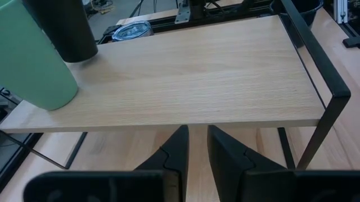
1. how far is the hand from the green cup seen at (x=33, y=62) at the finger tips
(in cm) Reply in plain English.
20.9 centimetres away.
